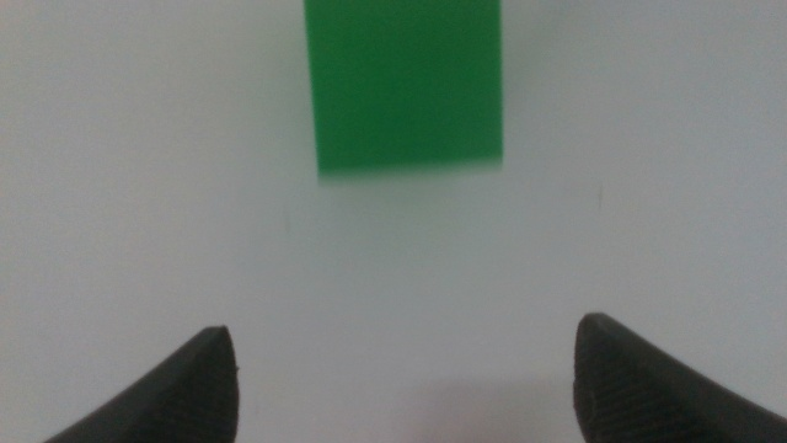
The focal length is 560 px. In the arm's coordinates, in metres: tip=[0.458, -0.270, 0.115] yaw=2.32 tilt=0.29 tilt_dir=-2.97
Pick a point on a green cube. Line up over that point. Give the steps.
Green cube: pixel (402, 53)
Going straight down, the gripper lands at: (368, 282)
Gap right in the image ≈ 0.008 m
Gap up in the image ≈ 0.073 m
Image right, in the arm's axes = (cos(yaw), sin(yaw)) = (cos(2.32), sin(2.32)) = (-0.681, 0.732)
Image up, in the arm's axes = (-sin(yaw), cos(yaw)) = (-0.732, -0.681)
Move = gap right × image right + gap up × image up = 0.008 × (-0.681, 0.732) + 0.073 × (-0.732, -0.681) = (-0.059, -0.044) m
New position = tip + move = (0.458, -0.270) + (-0.059, -0.044) = (0.399, -0.314) m
Distance to move = √((-0.059)² + (-0.044)²) = 0.074 m
Lined up already (within 0.02 m)? 0.074 ≥ 0.02, so no
